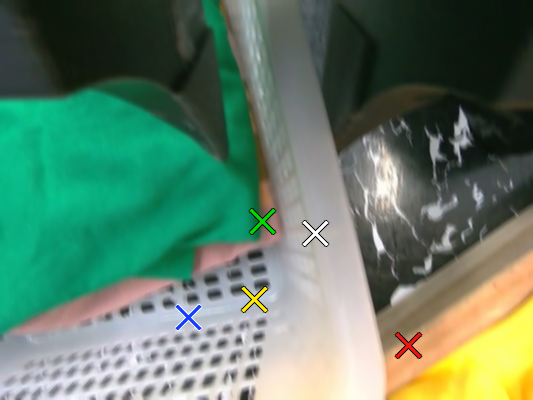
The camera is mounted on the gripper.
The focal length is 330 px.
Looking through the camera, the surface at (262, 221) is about 0.170 meters away.
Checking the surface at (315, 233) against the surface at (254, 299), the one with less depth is the surface at (315, 233).
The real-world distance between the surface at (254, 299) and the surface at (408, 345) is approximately 0.093 meters.
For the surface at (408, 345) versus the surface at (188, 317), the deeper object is the surface at (188, 317).
